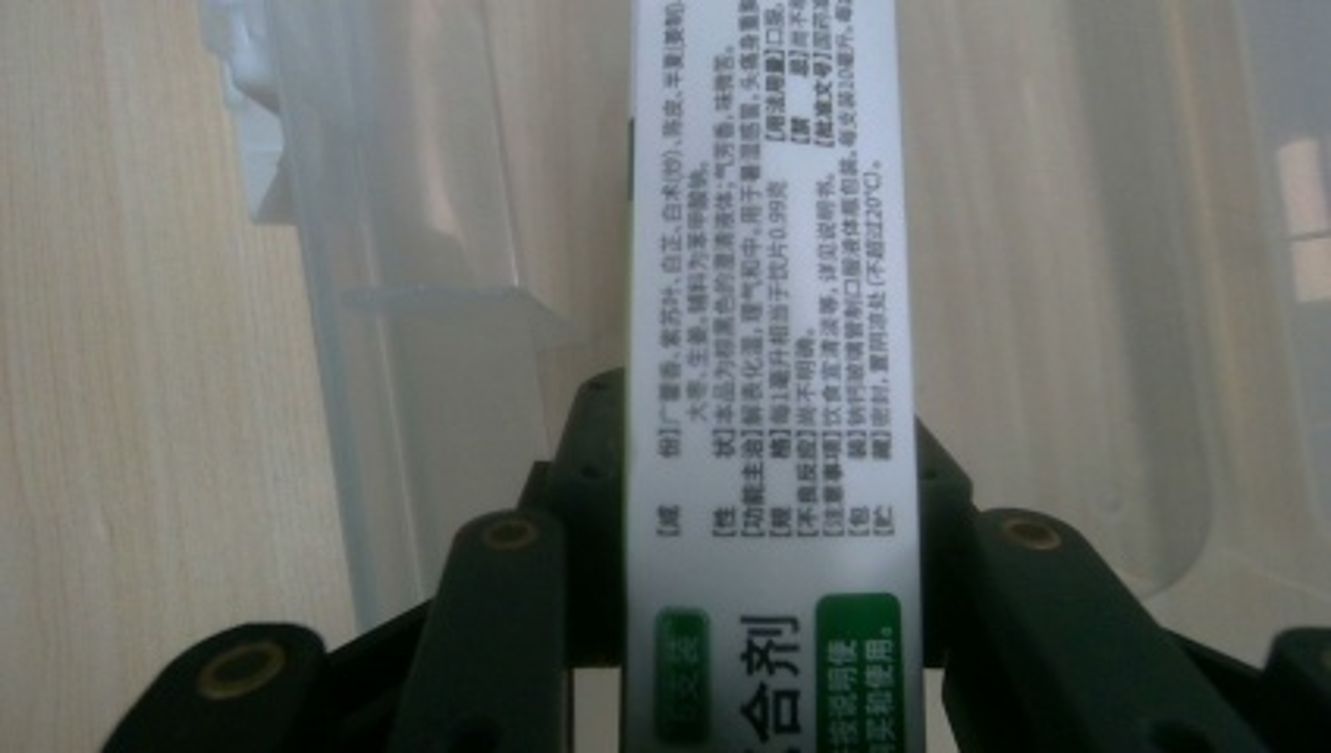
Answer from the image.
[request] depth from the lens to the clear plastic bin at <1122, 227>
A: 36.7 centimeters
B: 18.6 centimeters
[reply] B
